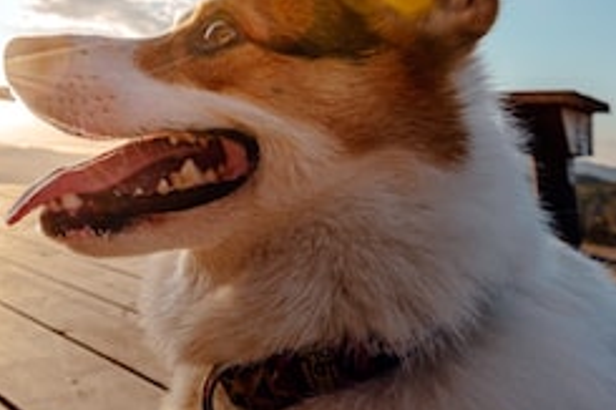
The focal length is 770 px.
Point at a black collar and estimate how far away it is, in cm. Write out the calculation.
Location: (292, 381)
Endpoints: (202, 403), (401, 355)
Span in pixels = √((401 − 202)² + (403 − 355)²) = 205 px
True span ≈ 9.0 cm
Depth = focal length × true span / span in pixels = 770 × 9.0 / 205 = 33.8 cm
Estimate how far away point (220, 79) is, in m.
0.429
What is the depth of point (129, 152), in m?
0.425
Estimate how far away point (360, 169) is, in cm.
39.0
